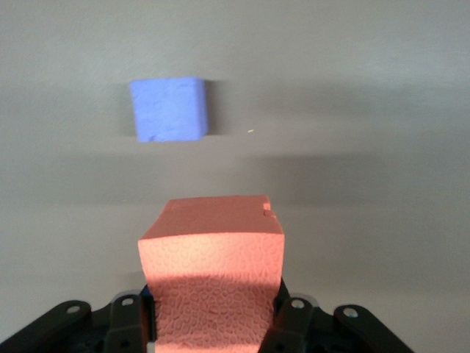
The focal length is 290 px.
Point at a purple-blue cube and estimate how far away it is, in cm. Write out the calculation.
Position in the image: (170, 109)
Edges: (167, 78), (170, 140)
Span in pixels = sqrt((170 - 167)**2 + (140 - 78)**2) = 62 px
Physical span ~ 5.8 cm
Depth = focal length * physical span / span in pixels = 290 * 5.8 / 62 = 27.1 cm
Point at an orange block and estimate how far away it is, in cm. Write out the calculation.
Position in the image: (211, 251)
Edges: (145, 274), (280, 274)
Span in pixels = 280 - 145 = 135 px
Physical span ~ 5.9 cm
Depth = focal length * physical span / span in pixels = 290 * 5.9 / 135 = 12.7 cm
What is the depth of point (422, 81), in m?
0.31
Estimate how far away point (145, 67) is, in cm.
31.3
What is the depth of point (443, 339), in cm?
41.8
